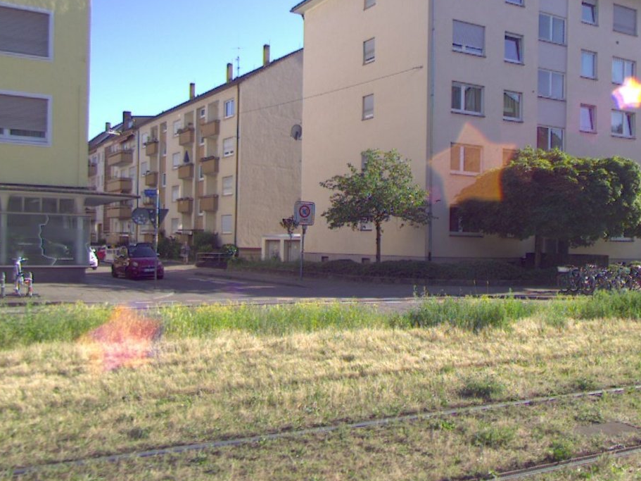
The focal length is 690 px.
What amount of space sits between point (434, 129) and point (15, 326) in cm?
2575

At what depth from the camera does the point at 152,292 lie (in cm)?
2270

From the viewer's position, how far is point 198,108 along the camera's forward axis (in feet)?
191

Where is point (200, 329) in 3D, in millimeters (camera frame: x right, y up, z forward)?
(-1702, -1211, 9889)

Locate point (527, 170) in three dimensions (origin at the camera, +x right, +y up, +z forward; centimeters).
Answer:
(840, 272, 2796)

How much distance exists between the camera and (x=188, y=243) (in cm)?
5271

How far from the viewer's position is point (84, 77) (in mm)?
24388

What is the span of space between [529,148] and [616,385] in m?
29.5

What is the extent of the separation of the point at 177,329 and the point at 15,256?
11.8m

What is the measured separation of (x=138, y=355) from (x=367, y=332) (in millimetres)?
3431

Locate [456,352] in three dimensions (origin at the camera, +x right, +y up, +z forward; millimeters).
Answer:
(1813, -1424, 9177)

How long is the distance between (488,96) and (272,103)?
21890 mm

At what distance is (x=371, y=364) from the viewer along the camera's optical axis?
8061mm

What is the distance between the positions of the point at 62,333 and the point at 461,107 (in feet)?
89.0

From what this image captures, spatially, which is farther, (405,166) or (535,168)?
(405,166)

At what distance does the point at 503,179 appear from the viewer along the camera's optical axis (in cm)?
2768

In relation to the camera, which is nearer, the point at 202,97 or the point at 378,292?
the point at 378,292

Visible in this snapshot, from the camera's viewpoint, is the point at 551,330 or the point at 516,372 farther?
the point at 551,330

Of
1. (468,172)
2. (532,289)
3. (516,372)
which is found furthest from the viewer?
(468,172)

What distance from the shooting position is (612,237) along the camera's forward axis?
38.4 metres

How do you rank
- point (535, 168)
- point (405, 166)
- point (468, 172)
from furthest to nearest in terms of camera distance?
point (468, 172)
point (405, 166)
point (535, 168)

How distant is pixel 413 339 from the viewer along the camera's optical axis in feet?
33.8

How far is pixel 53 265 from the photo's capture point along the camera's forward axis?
78.7ft
